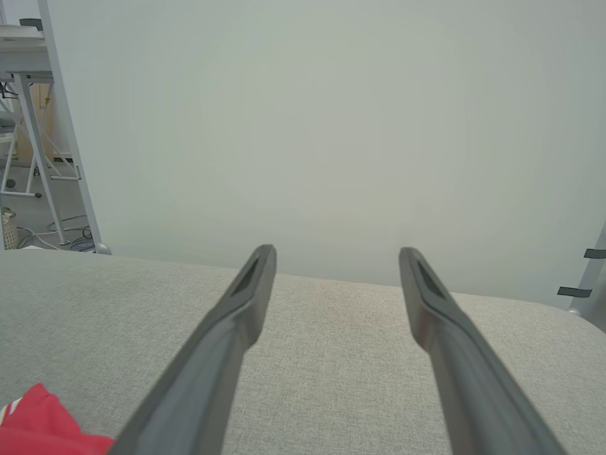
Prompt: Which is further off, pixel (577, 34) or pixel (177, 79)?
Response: For pixel (577, 34) versus pixel (177, 79), the deeper object is pixel (177, 79).

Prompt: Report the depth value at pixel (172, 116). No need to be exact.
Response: The z-distance from the camera to pixel (172, 116) is 0.69 m.

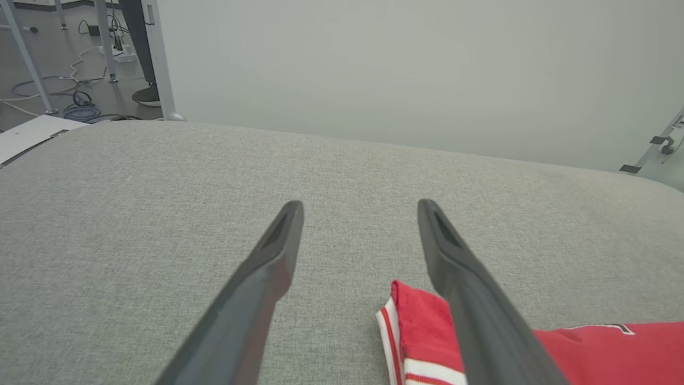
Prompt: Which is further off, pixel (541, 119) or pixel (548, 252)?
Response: For pixel (541, 119) versus pixel (548, 252), the deeper object is pixel (541, 119).

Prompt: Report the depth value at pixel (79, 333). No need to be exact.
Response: The z-distance from the camera to pixel (79, 333) is 0.17 m.

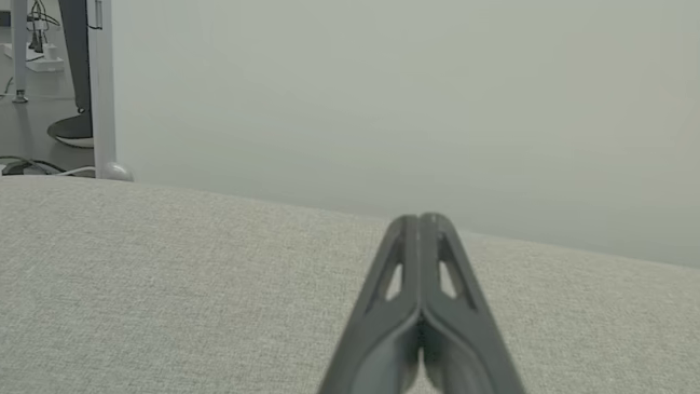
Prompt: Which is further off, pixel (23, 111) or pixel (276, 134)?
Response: For pixel (23, 111) versus pixel (276, 134), the deeper object is pixel (23, 111).

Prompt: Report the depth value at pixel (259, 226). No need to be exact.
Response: The z-distance from the camera to pixel (259, 226) is 0.44 m.

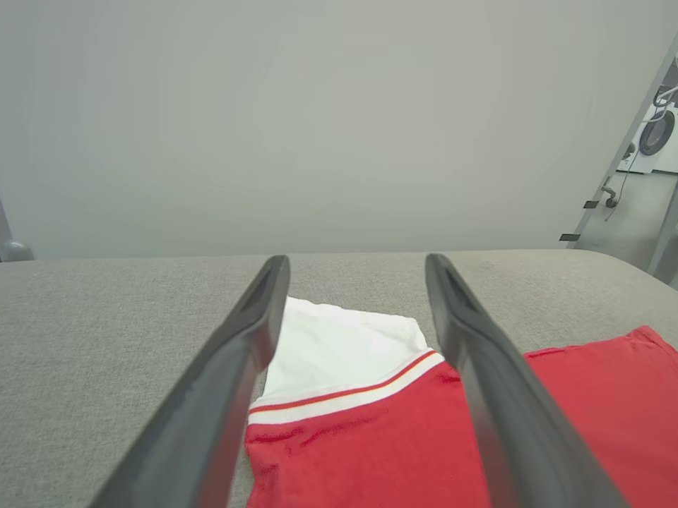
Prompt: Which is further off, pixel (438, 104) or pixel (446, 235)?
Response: For pixel (438, 104) versus pixel (446, 235), the deeper object is pixel (446, 235).

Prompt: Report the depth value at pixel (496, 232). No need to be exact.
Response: The z-distance from the camera to pixel (496, 232) is 0.80 m.

